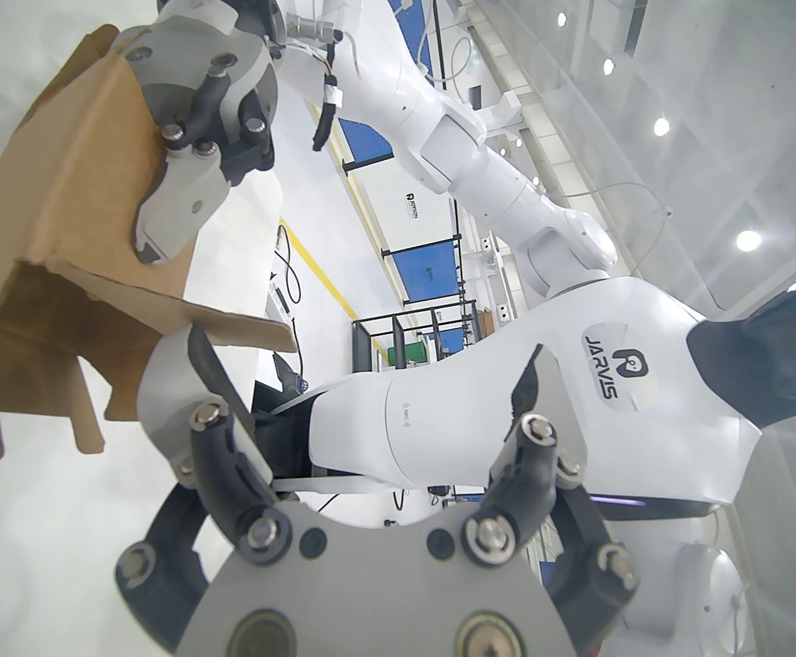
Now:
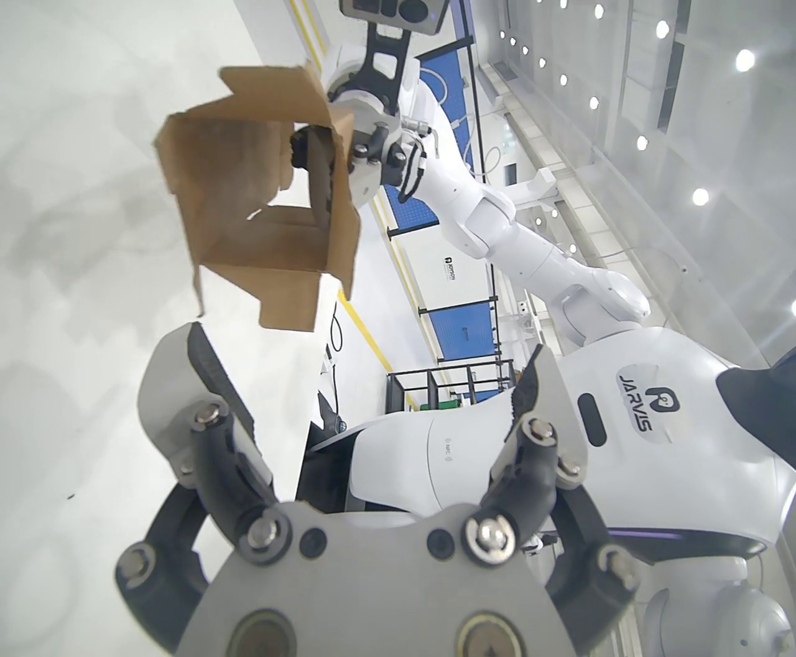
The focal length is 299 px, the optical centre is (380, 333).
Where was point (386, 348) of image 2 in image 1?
[349, 295]
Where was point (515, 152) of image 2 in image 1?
[479, 72]
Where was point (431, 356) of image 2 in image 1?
[397, 299]
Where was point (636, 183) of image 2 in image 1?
[601, 111]
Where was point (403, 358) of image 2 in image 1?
[368, 304]
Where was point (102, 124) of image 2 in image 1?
out of view
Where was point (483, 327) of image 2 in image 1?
[447, 266]
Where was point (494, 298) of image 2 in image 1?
[457, 237]
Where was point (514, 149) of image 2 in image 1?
[479, 68]
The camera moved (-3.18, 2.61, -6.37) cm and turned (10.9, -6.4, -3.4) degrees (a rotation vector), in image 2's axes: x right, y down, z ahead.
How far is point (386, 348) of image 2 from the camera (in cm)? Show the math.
Match in image 1: (349, 295)
Lens distortion: small
Corrected for the turn = (349, 295) rotated by (-10.9, 6.4, 3.4) degrees = (383, 351)
Parallax in x = 383 - 386 = -3 px, too small to triangulate
Depth ≈ 280.8 cm
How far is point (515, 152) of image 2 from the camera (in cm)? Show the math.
Match in image 1: (479, 72)
Lens distortion: too large to triangulate
Depth ≈ 512.8 cm
